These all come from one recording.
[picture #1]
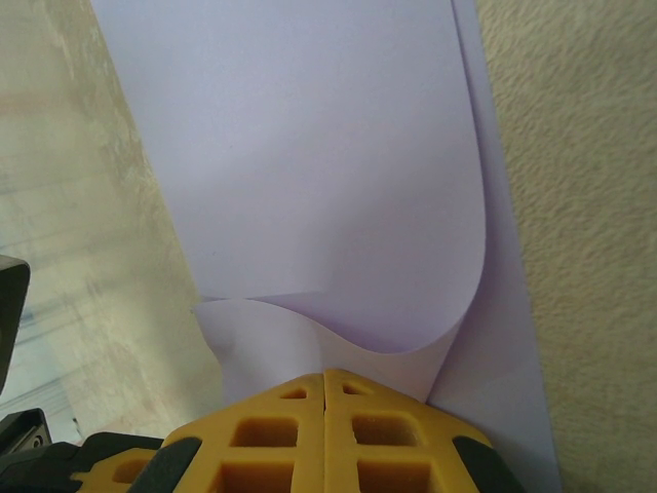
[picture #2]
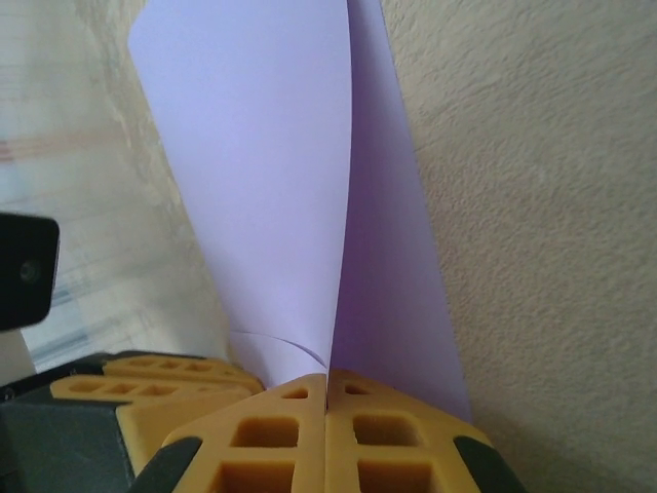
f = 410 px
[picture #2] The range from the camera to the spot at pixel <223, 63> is 3.9 in.
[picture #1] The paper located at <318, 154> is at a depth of 2.9 in.
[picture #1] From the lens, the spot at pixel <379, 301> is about 3.0 in away.
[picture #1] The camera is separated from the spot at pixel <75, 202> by 8.1 in.
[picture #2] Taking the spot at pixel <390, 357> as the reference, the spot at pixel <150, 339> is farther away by 7.1 in.
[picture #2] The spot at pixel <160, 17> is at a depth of 4.6 in.
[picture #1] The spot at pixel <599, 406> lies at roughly 2.0 in from the camera.
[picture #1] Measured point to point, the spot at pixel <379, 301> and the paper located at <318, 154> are 1.2 in apart.
